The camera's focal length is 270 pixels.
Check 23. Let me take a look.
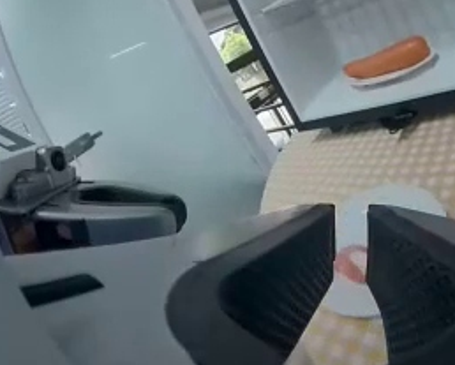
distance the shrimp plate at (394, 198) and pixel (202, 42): 166.5 cm
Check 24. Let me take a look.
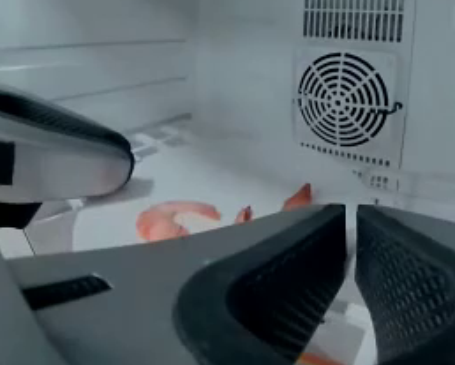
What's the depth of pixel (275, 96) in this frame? 24.5 cm
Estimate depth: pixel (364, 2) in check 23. 40.8 cm
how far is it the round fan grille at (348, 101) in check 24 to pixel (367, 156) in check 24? 4.9 cm
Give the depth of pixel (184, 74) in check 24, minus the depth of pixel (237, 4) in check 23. -11.4 cm
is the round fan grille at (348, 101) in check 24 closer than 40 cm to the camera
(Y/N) Y
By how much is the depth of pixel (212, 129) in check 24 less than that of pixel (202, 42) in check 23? 131.5 cm
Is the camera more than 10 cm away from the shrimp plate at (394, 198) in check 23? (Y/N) Y
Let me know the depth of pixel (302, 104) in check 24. 22.3 cm
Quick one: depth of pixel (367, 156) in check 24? 19.8 cm
